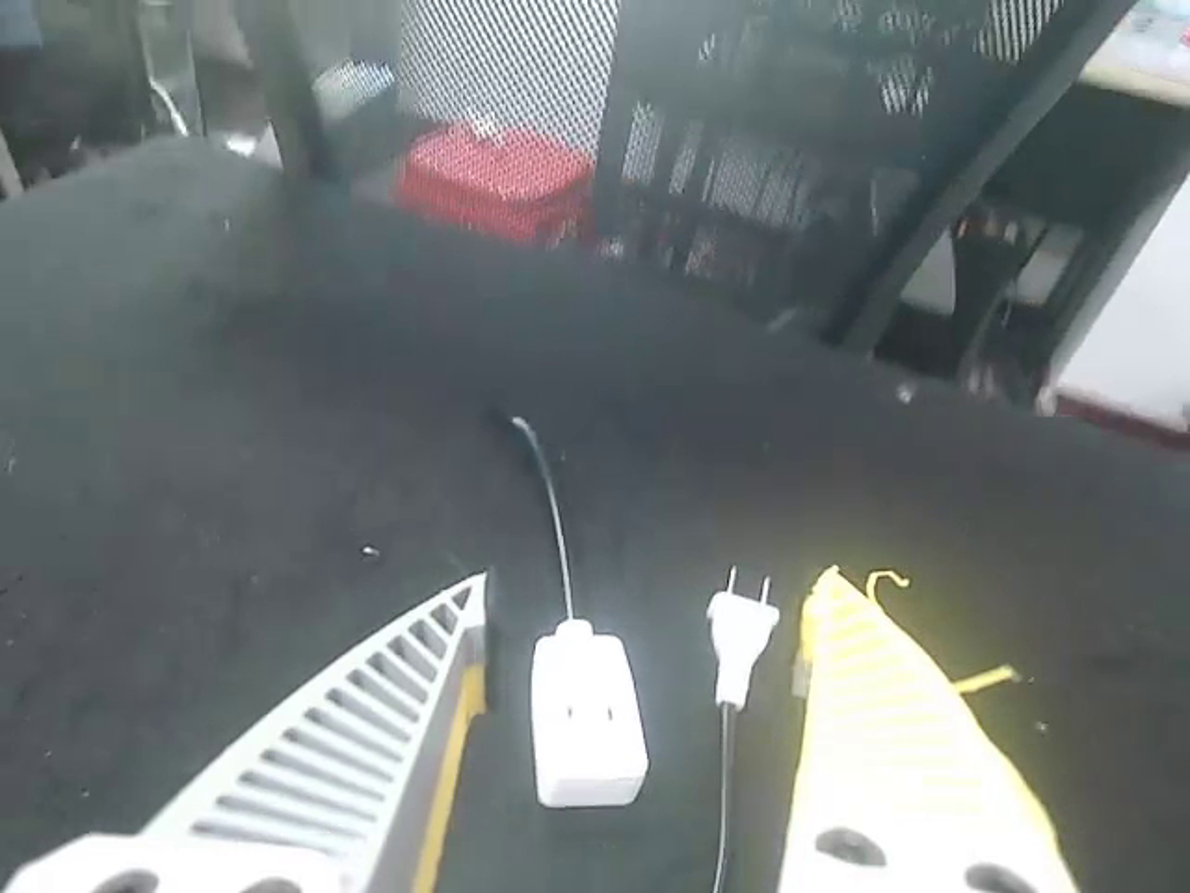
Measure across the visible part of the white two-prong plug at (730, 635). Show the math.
Real size ≈ 1.9 cm
Opposite edges: (711, 628), (763, 649)
Apparent size = √((763 - 711)² + (649 - 628)²) = 56 px
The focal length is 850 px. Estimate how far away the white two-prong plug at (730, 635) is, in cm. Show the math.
Distance = focal length · real size / apparent size = 850 · 1.9 / 56 = 28.8 cm
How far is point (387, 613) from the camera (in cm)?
29.2
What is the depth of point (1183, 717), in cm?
30.1
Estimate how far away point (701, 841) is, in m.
0.246
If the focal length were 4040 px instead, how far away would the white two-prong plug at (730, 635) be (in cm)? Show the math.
Distance = focal length · real size / apparent size = 4040 · 1.9 / 56 = 137.1 cm
